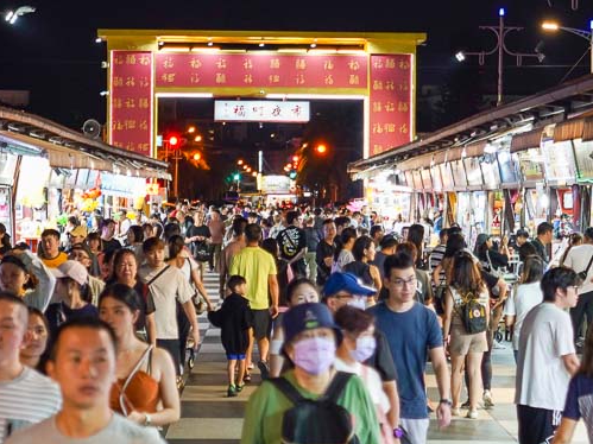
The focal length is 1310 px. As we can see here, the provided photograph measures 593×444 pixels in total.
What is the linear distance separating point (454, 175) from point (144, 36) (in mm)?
27179

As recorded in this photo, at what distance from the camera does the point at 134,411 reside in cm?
672

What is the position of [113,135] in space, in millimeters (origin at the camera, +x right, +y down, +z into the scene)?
(-7486, -3518, 53930)

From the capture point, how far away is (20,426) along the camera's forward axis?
499 centimetres

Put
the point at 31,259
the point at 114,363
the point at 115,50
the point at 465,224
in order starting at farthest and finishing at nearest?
1. the point at 115,50
2. the point at 465,224
3. the point at 31,259
4. the point at 114,363

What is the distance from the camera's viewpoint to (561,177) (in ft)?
62.1

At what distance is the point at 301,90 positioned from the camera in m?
55.3

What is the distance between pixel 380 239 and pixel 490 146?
718cm

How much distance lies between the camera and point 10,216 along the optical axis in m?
22.3

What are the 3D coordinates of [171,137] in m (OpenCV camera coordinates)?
(-5.30, -3.60, 55.95)

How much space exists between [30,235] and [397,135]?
31588mm

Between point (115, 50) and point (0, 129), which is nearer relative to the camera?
point (0, 129)

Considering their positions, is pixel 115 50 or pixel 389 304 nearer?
pixel 389 304

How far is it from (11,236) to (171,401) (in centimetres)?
1592

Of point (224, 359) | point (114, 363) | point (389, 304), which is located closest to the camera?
point (114, 363)

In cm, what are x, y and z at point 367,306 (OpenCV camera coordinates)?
(54, 64, 981)

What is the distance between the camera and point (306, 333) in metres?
5.73

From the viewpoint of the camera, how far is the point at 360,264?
13.5 metres

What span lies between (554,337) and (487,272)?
255 inches

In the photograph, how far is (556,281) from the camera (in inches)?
362

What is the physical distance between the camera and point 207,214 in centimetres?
5719

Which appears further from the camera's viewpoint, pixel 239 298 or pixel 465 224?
pixel 465 224

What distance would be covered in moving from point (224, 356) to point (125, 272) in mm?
8868
